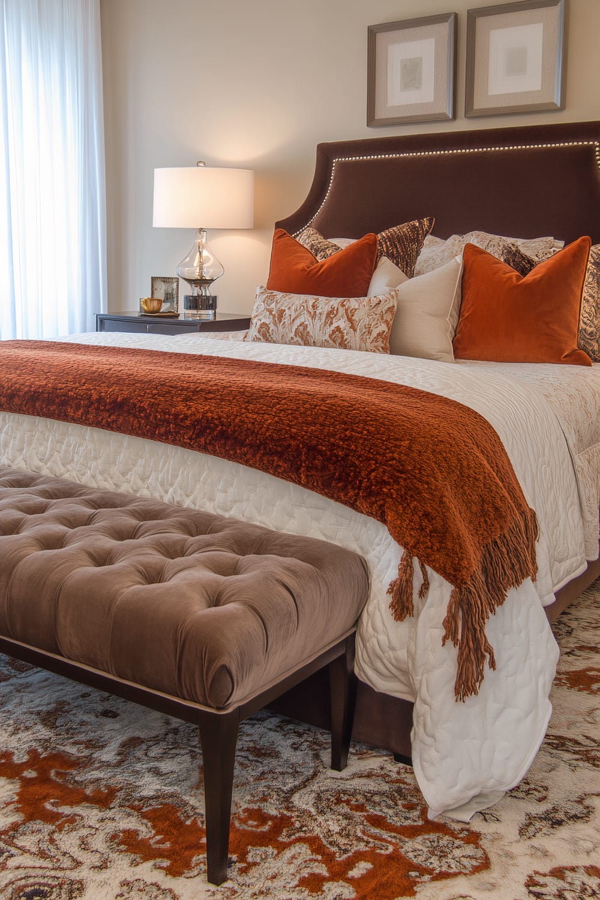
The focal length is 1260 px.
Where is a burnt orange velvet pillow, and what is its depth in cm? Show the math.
Position in the image: (522, 308)
Edges: (456, 327), (580, 293)
Size in the image = sqrt((580 - 456)**2 + (327 - 293)**2) = 129 px
True size ~ 45.3 cm
Distance from the camera = focal length * true size / size in the image = 1260 * 45.3 / 129 = 442.5 cm
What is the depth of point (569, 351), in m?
4.391
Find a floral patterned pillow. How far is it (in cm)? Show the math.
Position in the image: (485, 242)
Edges: (420, 253), (562, 242)
Size in the image = sqrt((562 - 420)**2 + (253 - 242)**2) = 142 px
True size ~ 54.8 cm
Distance from the camera = focal length * true size / size in the image = 1260 * 54.8 / 142 = 486.3 cm
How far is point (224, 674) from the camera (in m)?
2.753
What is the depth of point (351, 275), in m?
4.779
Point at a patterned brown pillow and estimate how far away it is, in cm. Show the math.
Position in the image: (323, 320)
Edges: (253, 318), (389, 323)
Size in the image = sqrt((389 - 253)**2 + (323 - 318)**2) = 136 px
True size ~ 48.8 cm
Distance from the camera = focal length * true size / size in the image = 1260 * 48.8 / 136 = 452.1 cm
